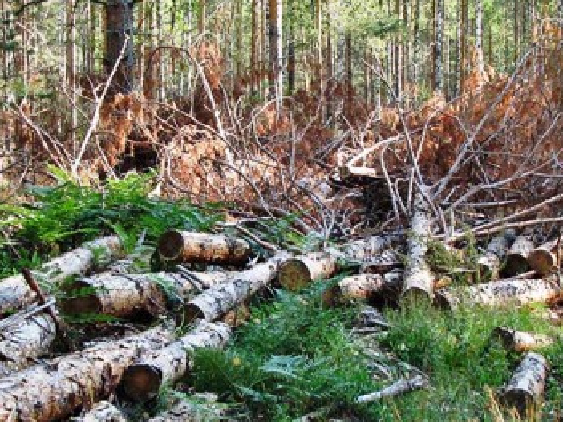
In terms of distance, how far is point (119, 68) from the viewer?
33.6ft

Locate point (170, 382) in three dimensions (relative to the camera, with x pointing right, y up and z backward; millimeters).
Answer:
(-626, -971, -4382)

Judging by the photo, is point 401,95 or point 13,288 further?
point 401,95

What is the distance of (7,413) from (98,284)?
167cm

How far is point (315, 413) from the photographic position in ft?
13.8

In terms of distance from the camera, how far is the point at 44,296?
15.6 ft

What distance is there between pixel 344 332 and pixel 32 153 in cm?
514

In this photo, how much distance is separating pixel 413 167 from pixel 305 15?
60.3ft

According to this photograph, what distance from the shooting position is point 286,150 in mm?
9981

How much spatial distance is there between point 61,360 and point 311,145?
6.91 m

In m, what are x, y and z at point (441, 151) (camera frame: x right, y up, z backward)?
(1.98, 0.73, -9.69)

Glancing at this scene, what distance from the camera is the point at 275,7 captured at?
49.1 ft

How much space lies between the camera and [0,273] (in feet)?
18.3

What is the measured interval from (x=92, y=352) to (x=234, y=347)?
105cm

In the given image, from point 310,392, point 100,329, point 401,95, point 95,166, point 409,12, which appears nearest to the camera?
point 310,392

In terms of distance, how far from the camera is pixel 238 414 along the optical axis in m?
4.27

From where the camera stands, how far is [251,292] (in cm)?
594

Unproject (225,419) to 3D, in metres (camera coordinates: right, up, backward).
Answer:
(-0.30, -1.13, -4.19)

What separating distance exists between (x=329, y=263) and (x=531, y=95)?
5.00 meters

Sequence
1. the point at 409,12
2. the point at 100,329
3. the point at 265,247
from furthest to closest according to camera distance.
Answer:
the point at 409,12, the point at 265,247, the point at 100,329

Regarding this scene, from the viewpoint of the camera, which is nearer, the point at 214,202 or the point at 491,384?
the point at 491,384

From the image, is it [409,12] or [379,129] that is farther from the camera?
[409,12]

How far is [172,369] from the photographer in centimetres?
441
